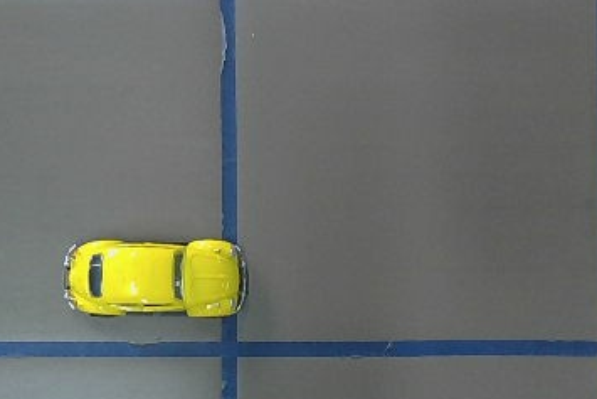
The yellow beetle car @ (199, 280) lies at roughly 0.46 m from the camera.
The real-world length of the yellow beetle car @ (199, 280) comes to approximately 0.11 m.
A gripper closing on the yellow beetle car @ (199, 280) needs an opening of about 0.04 m.
